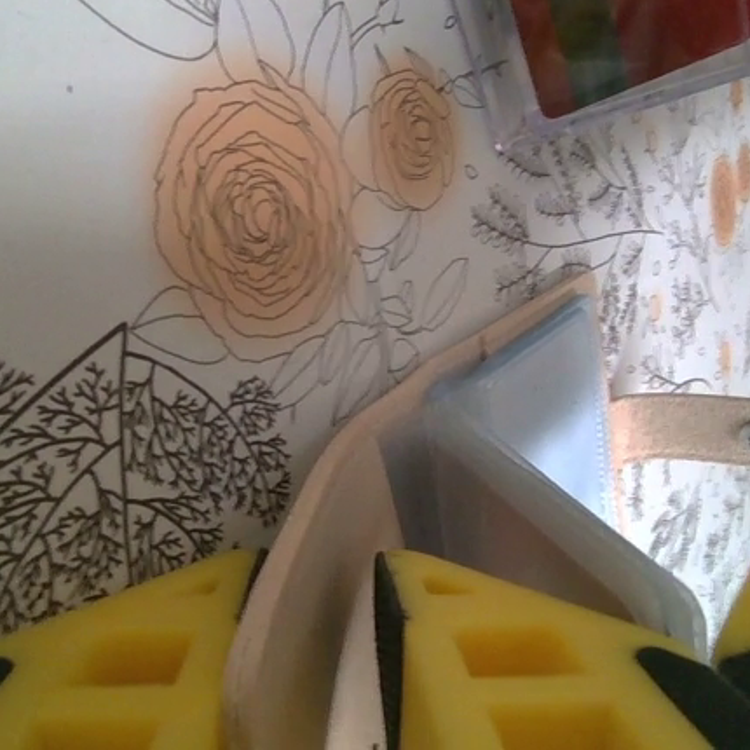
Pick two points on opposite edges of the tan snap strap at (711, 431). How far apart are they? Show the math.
Physical size ≈ 2.0 cm
Opposite edges: (711, 395), (711, 463)
Size in pixels = 463 − 395 = 68 px
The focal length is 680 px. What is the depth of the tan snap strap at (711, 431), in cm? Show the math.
Distance from the camera = focal length × physical size ÷ size in pixels = 680 × 2.0 ÷ 68 = 20.0 cm
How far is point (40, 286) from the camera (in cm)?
7.8
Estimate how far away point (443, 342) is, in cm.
13.6
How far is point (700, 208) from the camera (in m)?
0.261
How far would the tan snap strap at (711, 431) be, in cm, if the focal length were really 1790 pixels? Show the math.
Distance from the camera = focal length × physical size ÷ size in pixels = 1790 × 2.0 ÷ 68 = 52.6 cm
